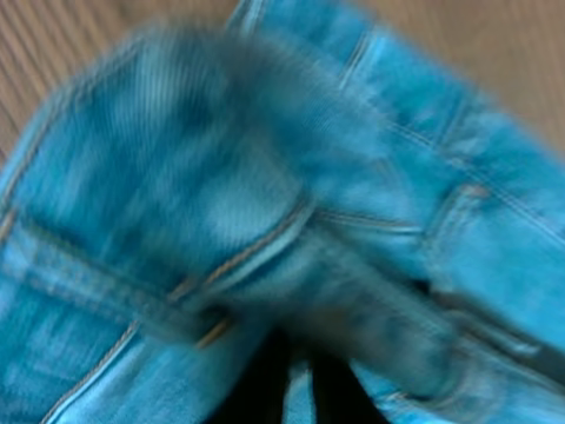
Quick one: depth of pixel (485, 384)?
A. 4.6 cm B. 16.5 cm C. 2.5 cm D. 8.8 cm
B
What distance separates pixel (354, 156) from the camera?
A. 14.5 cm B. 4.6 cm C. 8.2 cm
A
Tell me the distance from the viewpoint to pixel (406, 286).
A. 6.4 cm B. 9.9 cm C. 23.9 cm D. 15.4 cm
D
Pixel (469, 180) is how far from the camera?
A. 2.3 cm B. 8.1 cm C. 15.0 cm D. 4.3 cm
C
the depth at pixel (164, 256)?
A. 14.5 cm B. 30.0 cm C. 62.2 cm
A
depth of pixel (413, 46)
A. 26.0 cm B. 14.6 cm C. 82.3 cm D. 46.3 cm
B
